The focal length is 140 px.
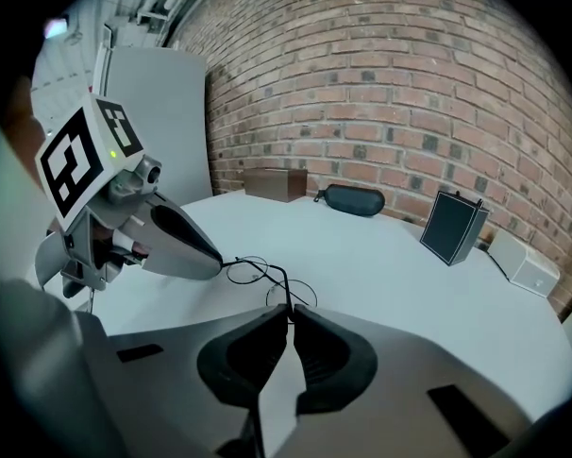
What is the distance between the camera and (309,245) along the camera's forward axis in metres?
0.240

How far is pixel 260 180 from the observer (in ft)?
1.511

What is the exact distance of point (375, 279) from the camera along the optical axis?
16.8 cm

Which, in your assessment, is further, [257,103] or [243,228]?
[257,103]

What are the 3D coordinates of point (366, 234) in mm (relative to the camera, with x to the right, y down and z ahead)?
(167, 11, 270)

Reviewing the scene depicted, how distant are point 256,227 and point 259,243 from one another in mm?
62

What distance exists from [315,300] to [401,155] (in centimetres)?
42.7

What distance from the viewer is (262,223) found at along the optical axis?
31.5 centimetres

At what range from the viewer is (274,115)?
0.465m

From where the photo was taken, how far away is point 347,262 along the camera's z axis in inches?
7.91

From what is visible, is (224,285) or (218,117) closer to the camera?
(224,285)

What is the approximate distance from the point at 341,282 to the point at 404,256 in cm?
14.6

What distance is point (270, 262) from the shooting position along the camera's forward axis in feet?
0.670

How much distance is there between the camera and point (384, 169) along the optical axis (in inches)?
13.42

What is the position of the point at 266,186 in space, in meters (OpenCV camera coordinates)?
(-0.064, -0.139, 0.457)

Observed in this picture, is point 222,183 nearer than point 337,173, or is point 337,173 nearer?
point 337,173

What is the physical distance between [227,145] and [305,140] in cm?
46.1
